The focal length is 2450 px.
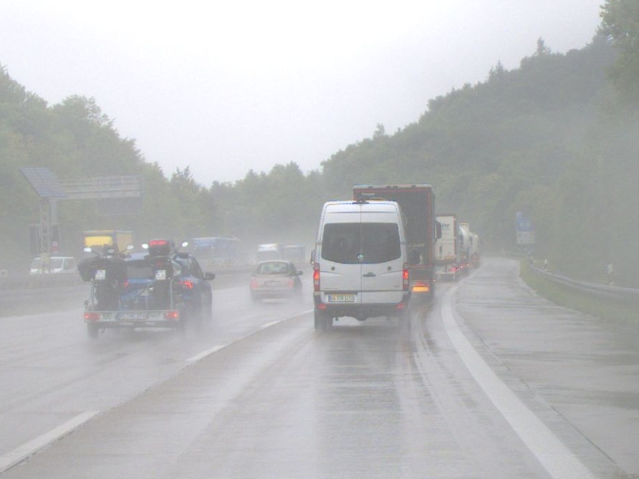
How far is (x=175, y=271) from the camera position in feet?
142

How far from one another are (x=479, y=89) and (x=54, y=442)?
86.0 feet

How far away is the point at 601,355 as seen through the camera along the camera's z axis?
146 feet

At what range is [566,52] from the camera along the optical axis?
44354mm

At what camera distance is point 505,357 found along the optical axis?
44.5 m

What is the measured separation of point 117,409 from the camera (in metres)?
23.1

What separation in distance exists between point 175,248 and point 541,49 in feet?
24.7

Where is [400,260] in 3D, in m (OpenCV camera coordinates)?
(1.60, 0.42, 48.48)

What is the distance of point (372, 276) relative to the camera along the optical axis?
4848 centimetres

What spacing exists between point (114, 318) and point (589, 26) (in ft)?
32.9

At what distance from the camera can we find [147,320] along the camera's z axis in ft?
145

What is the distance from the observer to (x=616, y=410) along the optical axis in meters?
44.4

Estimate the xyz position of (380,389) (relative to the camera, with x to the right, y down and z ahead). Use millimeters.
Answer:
(1190, 2933, 48412)

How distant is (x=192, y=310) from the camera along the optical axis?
141 feet

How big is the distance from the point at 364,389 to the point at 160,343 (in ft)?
20.8

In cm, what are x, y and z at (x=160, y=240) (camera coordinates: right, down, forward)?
(-291, 2, 4480)
